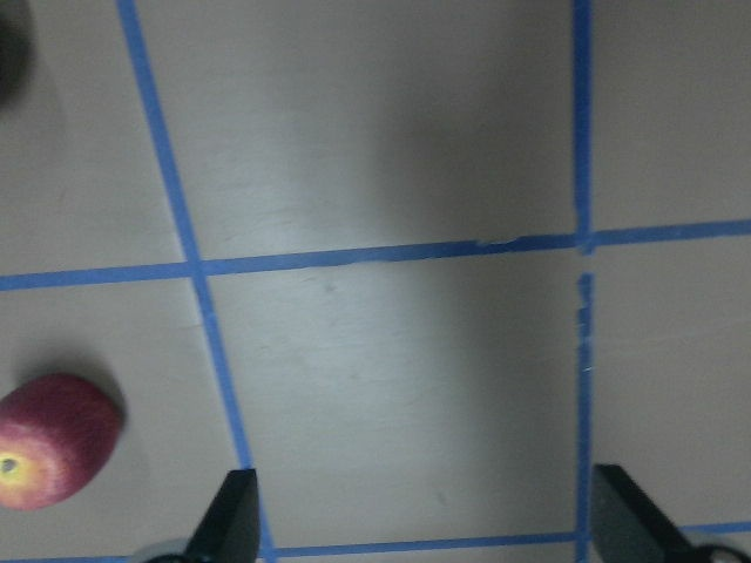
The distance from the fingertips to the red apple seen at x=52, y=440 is 10.4 inches.
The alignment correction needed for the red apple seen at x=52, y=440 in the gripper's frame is 8.1 inches to the left and 2.1 inches down.
